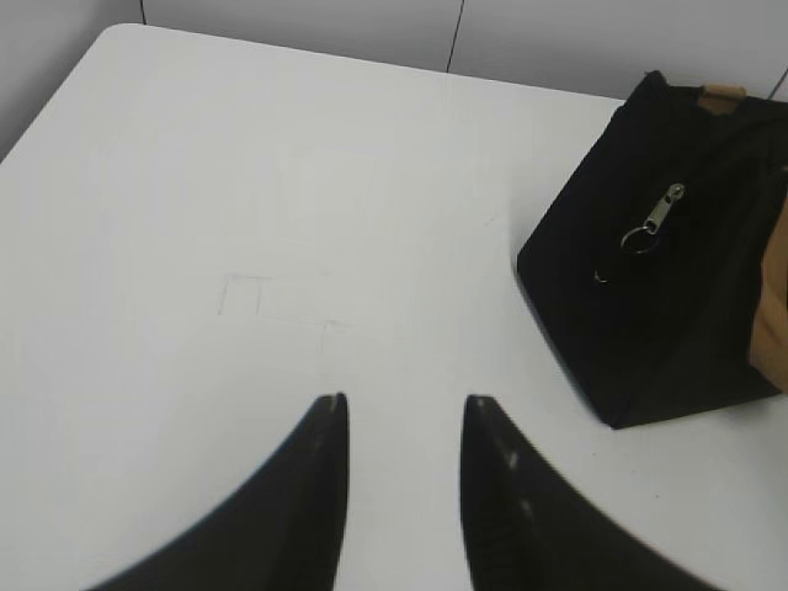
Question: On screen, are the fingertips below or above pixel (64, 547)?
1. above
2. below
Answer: 1

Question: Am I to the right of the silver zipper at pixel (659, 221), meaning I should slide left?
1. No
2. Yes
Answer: 1

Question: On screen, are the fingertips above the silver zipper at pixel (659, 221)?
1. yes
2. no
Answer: 2

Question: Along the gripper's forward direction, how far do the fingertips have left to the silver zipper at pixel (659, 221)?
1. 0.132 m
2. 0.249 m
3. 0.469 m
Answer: 2

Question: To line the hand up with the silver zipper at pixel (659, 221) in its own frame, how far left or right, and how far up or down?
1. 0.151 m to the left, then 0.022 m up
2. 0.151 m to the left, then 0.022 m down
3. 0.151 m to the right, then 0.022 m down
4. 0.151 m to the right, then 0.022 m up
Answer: 3

